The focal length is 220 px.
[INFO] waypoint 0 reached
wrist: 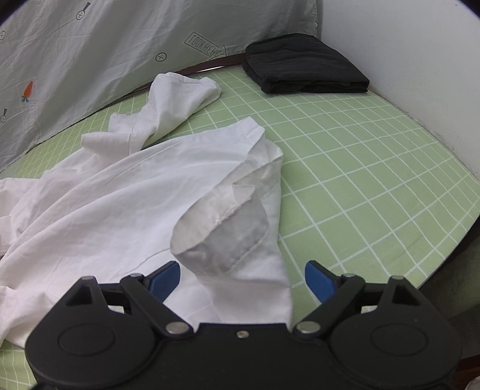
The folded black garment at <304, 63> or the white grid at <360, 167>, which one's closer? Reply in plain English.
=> Out of the white grid at <360, 167> and the folded black garment at <304, 63>, closest to the camera is the white grid.
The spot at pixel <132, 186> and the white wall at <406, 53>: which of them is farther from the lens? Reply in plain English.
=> Out of the spot at pixel <132, 186> and the white wall at <406, 53>, the one further from the camera is the white wall at <406, 53>.
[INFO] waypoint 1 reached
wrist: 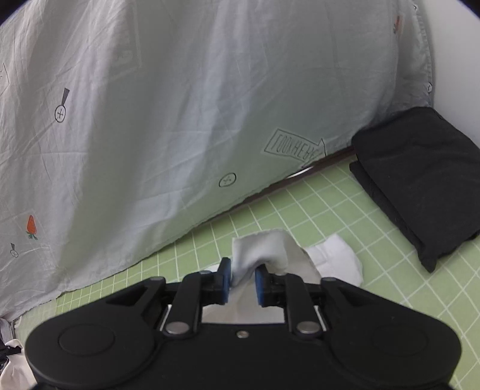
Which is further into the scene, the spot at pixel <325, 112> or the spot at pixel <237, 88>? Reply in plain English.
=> Of the spot at pixel <325, 112> and the spot at pixel <237, 88>, the camera is farther from the spot at pixel <325, 112>.
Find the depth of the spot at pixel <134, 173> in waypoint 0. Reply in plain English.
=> The spot at pixel <134, 173> in waypoint 0 appears at a camera distance of 0.267 m.
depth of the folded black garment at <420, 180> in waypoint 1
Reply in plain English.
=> The folded black garment at <420, 180> in waypoint 1 has a depth from the camera of 0.255 m.
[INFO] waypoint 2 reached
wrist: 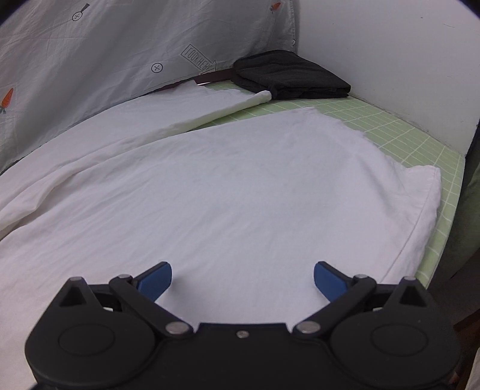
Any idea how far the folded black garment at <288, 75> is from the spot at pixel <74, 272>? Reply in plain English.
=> Between the folded black garment at <288, 75> and the spot at pixel <74, 272>, the distance is 0.571 m.
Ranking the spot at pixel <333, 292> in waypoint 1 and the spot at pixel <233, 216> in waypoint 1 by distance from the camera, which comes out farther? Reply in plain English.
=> Out of the spot at pixel <333, 292> in waypoint 1 and the spot at pixel <233, 216> in waypoint 1, the one further from the camera is the spot at pixel <233, 216> in waypoint 1.
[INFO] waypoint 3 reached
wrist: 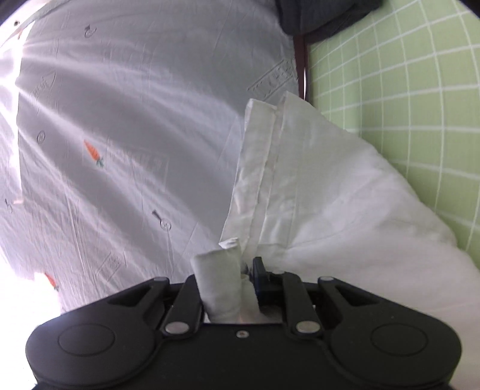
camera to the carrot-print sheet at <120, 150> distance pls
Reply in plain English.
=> In this image, the depth of the carrot-print sheet at <120, 150> is roughly 0.387 m.
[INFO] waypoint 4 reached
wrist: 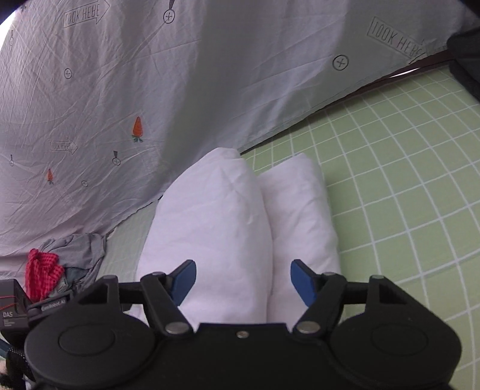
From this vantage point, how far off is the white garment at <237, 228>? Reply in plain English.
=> The white garment at <237, 228> has a depth from the camera of 0.170 m.
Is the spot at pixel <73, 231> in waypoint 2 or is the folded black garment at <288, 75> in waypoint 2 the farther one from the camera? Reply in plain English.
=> Depth comparison of the spot at pixel <73, 231> in waypoint 2 and the folded black garment at <288, 75> in waypoint 2: the farther is the folded black garment at <288, 75> in waypoint 2.
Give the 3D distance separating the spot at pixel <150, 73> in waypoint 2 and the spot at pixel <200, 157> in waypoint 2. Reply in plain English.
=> distance from the spot at pixel <150, 73> in waypoint 2 to the spot at pixel <200, 157> in waypoint 2 is roughly 0.381 m
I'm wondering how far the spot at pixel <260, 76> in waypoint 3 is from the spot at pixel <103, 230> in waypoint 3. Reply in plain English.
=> The Euclidean distance from the spot at pixel <103, 230> in waypoint 3 to the spot at pixel <260, 76> in waypoint 3 measures 0.479 m.
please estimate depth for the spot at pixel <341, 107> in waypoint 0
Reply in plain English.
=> The distance from the camera to the spot at pixel <341, 107> in waypoint 0 is 0.366 m.
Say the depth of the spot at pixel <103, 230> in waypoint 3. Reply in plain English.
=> The photo places the spot at pixel <103, 230> in waypoint 3 at a depth of 0.451 m.
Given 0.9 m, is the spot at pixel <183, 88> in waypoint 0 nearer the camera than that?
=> yes
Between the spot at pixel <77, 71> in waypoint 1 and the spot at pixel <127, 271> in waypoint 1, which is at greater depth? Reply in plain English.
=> Looking at the spot at pixel <77, 71> in waypoint 1 and the spot at pixel <127, 271> in waypoint 1, the one further back is the spot at pixel <127, 271> in waypoint 1.
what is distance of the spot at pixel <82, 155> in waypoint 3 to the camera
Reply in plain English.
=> The camera is separated from the spot at pixel <82, 155> in waypoint 3 by 0.388 m.
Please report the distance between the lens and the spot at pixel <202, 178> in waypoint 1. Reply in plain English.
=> The camera sees the spot at pixel <202, 178> in waypoint 1 at a depth of 0.318 m.
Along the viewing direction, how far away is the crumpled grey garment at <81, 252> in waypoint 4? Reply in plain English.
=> The z-distance from the camera to the crumpled grey garment at <81, 252> in waypoint 4 is 0.618 m.
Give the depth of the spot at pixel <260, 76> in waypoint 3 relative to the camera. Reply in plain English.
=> The camera sees the spot at pixel <260, 76> in waypoint 3 at a depth of 0.372 m.
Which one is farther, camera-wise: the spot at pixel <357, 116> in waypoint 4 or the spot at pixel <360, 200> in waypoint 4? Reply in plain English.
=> Of the spot at pixel <357, 116> in waypoint 4 and the spot at pixel <360, 200> in waypoint 4, the more distant from the viewpoint is the spot at pixel <357, 116> in waypoint 4.
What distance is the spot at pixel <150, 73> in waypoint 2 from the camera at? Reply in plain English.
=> The spot at pixel <150, 73> in waypoint 2 sits 0.454 m from the camera.
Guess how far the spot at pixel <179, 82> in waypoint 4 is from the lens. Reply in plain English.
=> The camera depth at the spot at pixel <179, 82> in waypoint 4 is 0.348 m.
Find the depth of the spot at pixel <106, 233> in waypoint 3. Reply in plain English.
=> The distance from the camera to the spot at pixel <106, 233> in waypoint 3 is 0.454 m.
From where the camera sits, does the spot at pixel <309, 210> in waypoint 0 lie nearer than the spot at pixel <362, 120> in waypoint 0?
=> yes
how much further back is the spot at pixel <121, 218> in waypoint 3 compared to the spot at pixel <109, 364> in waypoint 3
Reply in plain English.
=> The spot at pixel <121, 218> in waypoint 3 is more remote from the camera than the spot at pixel <109, 364> in waypoint 3 by 0.412 m.
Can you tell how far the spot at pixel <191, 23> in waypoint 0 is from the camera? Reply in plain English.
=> The camera is separated from the spot at pixel <191, 23> in waypoint 0 by 0.403 m.
